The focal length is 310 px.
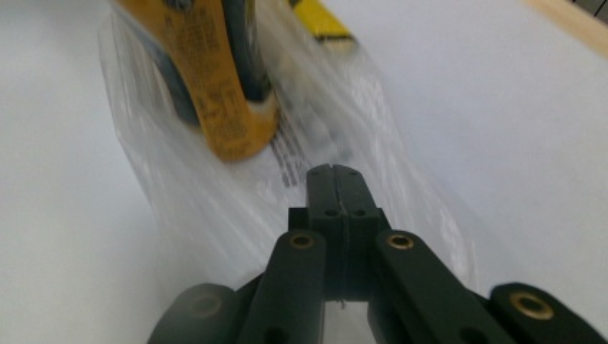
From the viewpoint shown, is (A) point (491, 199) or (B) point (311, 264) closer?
(B) point (311, 264)

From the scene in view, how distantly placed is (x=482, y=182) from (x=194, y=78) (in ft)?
0.585

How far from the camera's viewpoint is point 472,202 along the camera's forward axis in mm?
191

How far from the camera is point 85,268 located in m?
0.171

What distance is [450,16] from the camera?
0.263m

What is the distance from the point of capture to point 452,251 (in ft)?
0.579

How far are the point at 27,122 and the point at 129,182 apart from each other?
0.097 meters

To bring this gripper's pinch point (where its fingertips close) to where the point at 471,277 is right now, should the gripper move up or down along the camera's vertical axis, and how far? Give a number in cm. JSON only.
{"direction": "down", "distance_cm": 5.2}

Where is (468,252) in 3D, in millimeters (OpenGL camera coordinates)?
(94, -46, -177)

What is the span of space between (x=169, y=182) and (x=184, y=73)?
76 mm

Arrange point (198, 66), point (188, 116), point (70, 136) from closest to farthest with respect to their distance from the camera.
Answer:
point (198, 66) < point (188, 116) < point (70, 136)

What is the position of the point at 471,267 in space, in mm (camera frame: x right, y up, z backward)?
(94, -54, -173)

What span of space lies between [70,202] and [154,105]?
0.078m

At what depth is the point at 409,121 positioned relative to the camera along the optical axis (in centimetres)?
21.6

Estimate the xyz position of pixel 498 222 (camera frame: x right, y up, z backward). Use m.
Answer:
(0.116, -0.031, -0.185)

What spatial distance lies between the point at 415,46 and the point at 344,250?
22.1 centimetres

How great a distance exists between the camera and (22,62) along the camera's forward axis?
24.4 centimetres

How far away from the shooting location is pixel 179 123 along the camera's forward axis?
19.4 centimetres

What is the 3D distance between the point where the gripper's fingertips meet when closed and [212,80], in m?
0.072

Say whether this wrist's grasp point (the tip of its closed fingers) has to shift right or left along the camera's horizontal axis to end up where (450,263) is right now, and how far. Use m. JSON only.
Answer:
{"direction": "right", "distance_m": 0.074}

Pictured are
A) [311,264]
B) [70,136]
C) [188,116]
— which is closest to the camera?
[311,264]

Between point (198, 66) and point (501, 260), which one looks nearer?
point (198, 66)

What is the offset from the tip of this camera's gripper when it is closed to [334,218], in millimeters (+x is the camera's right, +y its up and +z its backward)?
(-1, -5, 32)

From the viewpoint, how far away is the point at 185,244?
0.561ft

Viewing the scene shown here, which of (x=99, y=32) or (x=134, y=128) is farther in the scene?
(x=99, y=32)

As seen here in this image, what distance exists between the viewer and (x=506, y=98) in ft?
0.739

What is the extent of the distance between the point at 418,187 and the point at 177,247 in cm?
14.5
